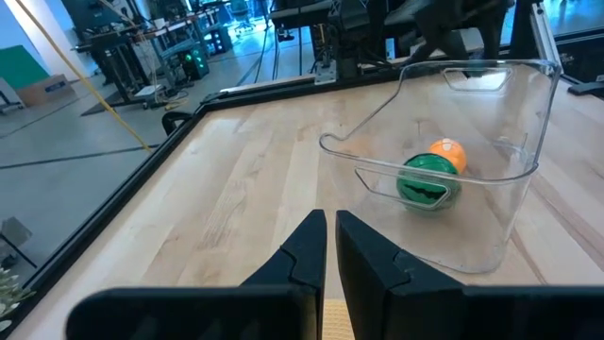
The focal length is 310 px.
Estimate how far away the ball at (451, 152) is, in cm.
35.9
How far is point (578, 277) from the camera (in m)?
0.24
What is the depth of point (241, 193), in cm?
43.5
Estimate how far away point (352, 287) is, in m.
0.08
